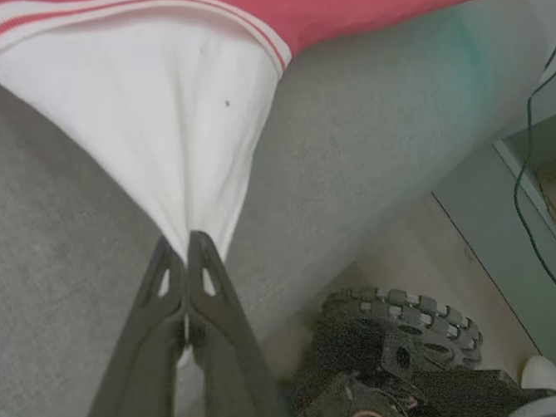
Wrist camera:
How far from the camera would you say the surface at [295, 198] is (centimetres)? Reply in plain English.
Measured from the camera, the surface at [295, 198] is 24.3 cm away.
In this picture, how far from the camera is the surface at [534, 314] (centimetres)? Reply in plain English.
In this image, the depth of the surface at [534, 314] is roughly 90.8 cm.
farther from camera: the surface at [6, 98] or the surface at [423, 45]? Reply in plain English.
Between the surface at [6, 98] and the surface at [423, 45], the one lying at greater depth is the surface at [423, 45].
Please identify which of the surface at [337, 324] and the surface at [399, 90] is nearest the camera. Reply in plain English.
Of the surface at [337, 324] and the surface at [399, 90], the camera is closer to the surface at [399, 90].
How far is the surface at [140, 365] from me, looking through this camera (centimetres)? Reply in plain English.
As far as I can tell, the surface at [140, 365] is 6.4 cm from the camera.
